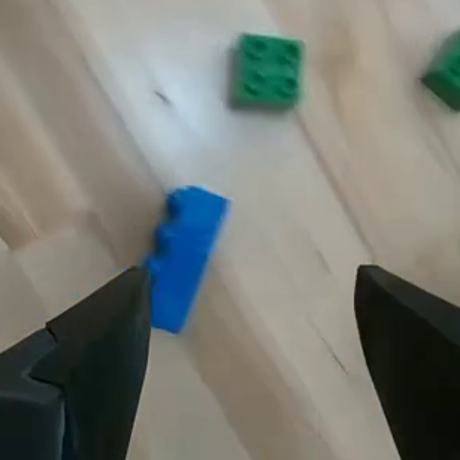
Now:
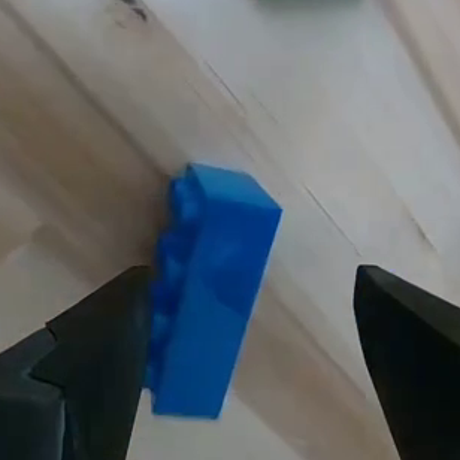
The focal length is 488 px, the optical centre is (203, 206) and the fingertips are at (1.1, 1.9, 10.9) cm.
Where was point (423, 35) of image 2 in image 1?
[319, 141]
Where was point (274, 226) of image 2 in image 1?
[224, 211]
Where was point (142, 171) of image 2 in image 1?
[153, 187]
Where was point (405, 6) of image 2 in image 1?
[309, 125]
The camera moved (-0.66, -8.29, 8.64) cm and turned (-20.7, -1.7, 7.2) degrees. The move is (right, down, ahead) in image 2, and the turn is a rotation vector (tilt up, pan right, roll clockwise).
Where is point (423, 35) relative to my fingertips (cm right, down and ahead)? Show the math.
Same point in image 1: (319, 141)
Lens distortion: small
Corrected for the turn = (319, 141) rotated by (20.7, 1.7, -7.2) degrees = (328, -76)
Shift in y = -76 − 35 = -111 px
Pixels from centre = -76 − 206 = -282 px
Depth = (focal length × move down − pixels from centre × move ahead) / shift = (488 × (-8.29) − (-282) × 8.64) / (-111) = (-4045.52 − (-2436.48)) / (-111) = -1609.04 / (-111) = 14.5 cm
Right of the camera = (x − centre x) × depth / focal length = (423 − 203) × 14.5 / 488 = 6.5 cm
Down from the camera = (y − centre y) × depth / focal length = (35 − 206) × 14.5 / 488 = -5.1 cm
Offset = (right, down, depth) − fingertips = (6.5, -5.1, 14.5) − (1.1, 1.9, 10.9) = (5.4, -7.0, 3.6) cm
Between the fingers? no
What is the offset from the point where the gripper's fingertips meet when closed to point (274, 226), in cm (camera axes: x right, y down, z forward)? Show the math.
Same point in image 1: (224, 211)
Lens distortion: small
Corrected for the turn = (224, 211) rotated by (20.7, 1.7, -7.2) degrees = (229, 24)
Shift in y = 24 − 226 = -202 px
Pixels from centre = 24 − 206 = -182 px
Depth = (focal length × move down − pixels from centre × move ahead) / shift = (488 × (-8.29) − (-182) × 8.64) / (-202) = (-4045.52 − (-1572.48)) / (-202) = -2473.04 / (-202) = 12.2 cm
Right of the camera = (x − centre x) × depth / focal length = (274 − 203) × 12.2 / 488 = 1.8 cm
Down from the camera = (y − centre y) × depth / focal length = (226 − 206) × 12.2 / 488 = 0.5 cm
Offset = (right, down, depth) − fingertips = (1.8, 0.5, 12.2) − (1.1, 1.9, 10.9) = (0.7, -1.4, 1.3) cm
Between the fingers? no
